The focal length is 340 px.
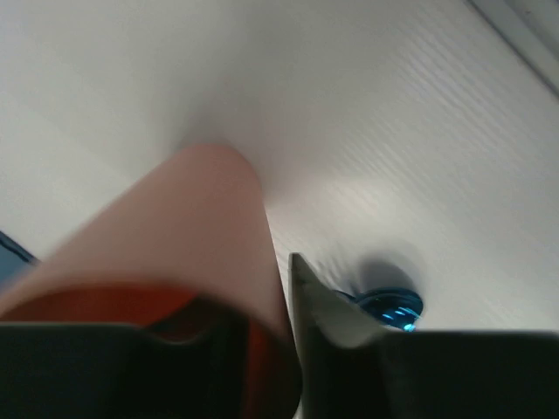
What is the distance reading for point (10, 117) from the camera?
0.22 metres

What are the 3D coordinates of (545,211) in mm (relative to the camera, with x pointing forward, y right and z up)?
(170, 134, 0)

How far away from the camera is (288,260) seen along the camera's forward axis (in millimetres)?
219

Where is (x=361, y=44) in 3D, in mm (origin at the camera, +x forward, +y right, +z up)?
(156, 37, 77)

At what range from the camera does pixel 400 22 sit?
148 millimetres

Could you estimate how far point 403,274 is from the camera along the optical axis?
0.20m

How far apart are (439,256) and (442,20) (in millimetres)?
120

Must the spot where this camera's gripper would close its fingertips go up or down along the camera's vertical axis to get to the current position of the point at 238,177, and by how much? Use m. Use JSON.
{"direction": "up", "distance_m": 0.038}

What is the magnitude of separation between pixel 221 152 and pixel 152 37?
6.9 cm

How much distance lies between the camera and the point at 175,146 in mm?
202

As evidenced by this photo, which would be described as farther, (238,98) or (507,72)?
(238,98)

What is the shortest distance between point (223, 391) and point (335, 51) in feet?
0.48

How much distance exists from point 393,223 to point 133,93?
0.17 metres

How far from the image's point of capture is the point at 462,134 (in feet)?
0.54

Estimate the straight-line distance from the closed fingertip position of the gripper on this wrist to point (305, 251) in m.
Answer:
0.07

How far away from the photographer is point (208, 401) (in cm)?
6.3

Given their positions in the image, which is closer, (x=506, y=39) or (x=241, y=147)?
(x=506, y=39)

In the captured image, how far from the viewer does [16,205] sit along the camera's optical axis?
258 mm

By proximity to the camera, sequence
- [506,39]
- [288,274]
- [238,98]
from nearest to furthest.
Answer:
[506,39] → [238,98] → [288,274]

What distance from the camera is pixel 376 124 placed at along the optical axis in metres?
0.17

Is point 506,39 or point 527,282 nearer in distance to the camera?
point 506,39

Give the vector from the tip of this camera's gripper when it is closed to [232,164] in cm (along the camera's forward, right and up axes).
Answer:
(3.0, -2.1, 4.5)

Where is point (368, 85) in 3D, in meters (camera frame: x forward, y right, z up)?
(0.163, 0.042, 0.061)

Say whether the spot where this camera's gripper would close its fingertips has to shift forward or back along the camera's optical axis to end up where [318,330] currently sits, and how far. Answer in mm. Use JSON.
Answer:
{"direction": "back", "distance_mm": 75}

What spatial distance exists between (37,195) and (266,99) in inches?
7.46

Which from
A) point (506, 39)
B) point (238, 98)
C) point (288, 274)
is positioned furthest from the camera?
point (288, 274)

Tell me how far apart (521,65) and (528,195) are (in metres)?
0.06
